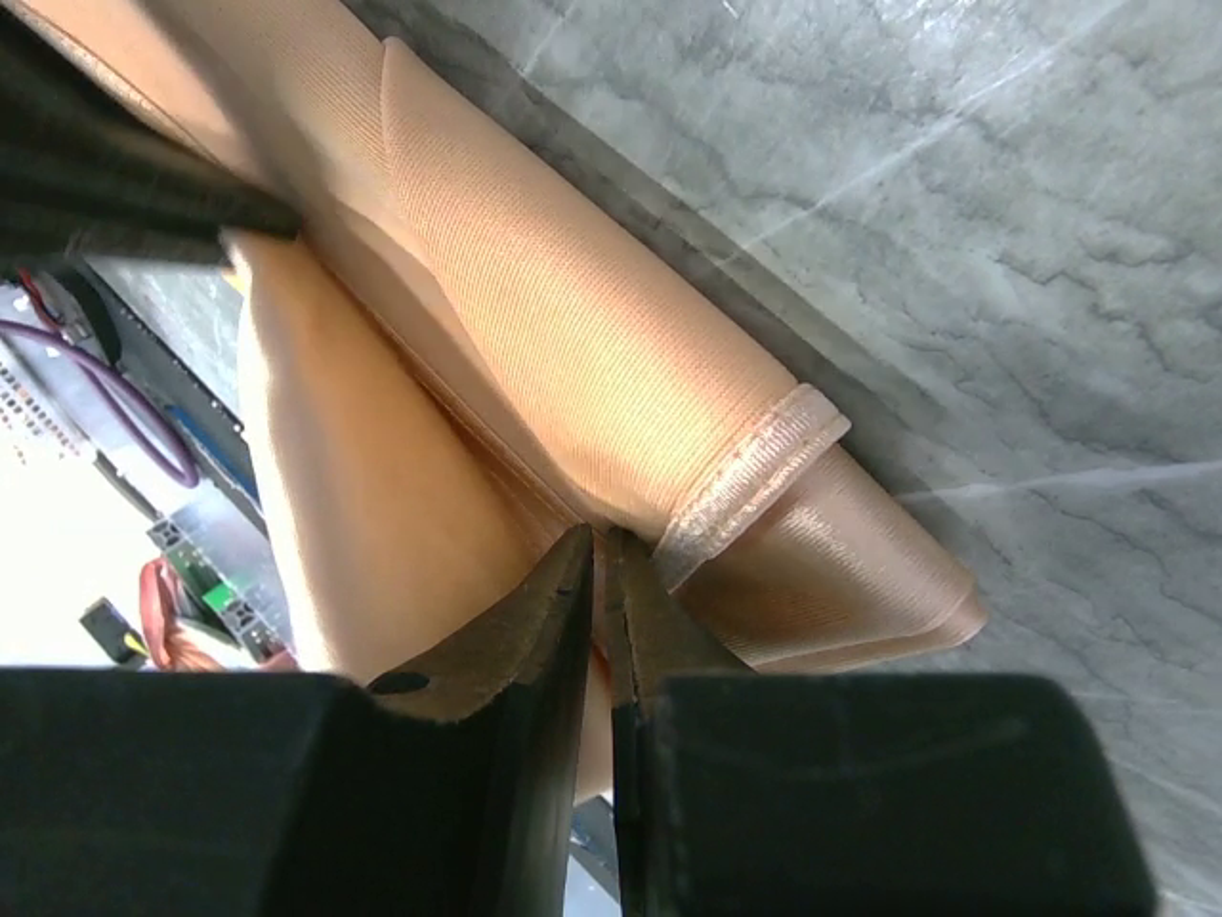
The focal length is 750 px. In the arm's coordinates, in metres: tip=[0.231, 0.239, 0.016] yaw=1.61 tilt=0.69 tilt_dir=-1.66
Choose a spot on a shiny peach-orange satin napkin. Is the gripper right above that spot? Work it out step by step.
Shiny peach-orange satin napkin: pixel (659, 421)
Where the gripper would land: (620, 527)
Error right in the image ≈ 0.019 m
Error up in the image ≈ 0.051 m
Image right, in the arm's axes = (cos(yaw), sin(yaw)) = (cos(1.61), sin(1.61)) = (-0.039, 0.999)
Image up, in the arm's axes = (-sin(yaw), cos(yaw)) = (-0.999, -0.039)
Move = error right × image right + error up × image up = 0.019 × (-0.039, 0.999) + 0.051 × (-0.999, -0.039) = (-0.052, 0.017) m
Goal = tip + move = (0.231, 0.239) + (-0.052, 0.017) = (0.179, 0.256) m
Distance to move = √((-0.052)² + 0.017²) = 0.055 m
Lined up (within 0.02 m)? 0.055 ≥ 0.02, so no
